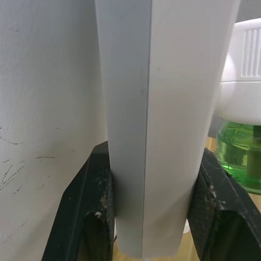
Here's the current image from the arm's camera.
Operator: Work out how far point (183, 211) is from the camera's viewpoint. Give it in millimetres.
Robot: 73 millimetres
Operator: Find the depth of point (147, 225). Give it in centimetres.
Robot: 7 centimetres
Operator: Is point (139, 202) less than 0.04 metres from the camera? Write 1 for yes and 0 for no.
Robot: 0
